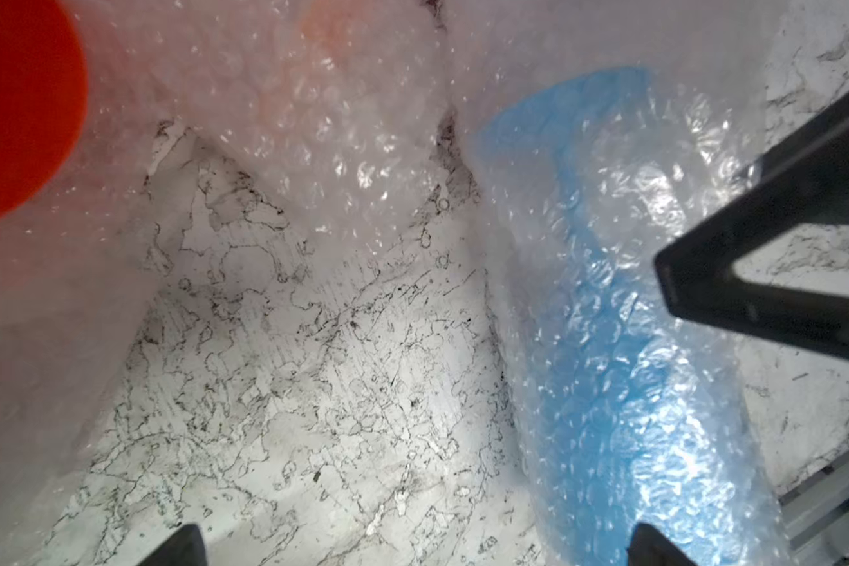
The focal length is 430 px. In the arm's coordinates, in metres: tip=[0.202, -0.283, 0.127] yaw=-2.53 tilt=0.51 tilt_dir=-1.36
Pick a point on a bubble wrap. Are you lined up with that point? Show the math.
Bubble wrap: at (606, 125)
Where the gripper would land: (356, 412)
Error right in the image ≈ 0.076 m
Error up in the image ≈ 0.104 m
Image right, in the arm's axes = (cos(yaw), sin(yaw)) = (cos(-2.53), sin(-2.53)) = (-0.819, -0.574)
Image up, in the arm's axes = (-sin(yaw), cos(yaw)) = (0.574, -0.819)
Move = error right * image right + error up * image up = 0.076 * (-0.819, -0.574) + 0.104 * (0.574, -0.819) = (-0.003, -0.129) m
Target = tip + move = (0.202, -0.283) + (-0.003, -0.129) = (0.199, -0.412) m
Distance to move = sqrt((-0.003)^2 + (-0.129)^2) = 0.129 m
Lined up (within 0.02 m)? 0.129 >= 0.02, so no
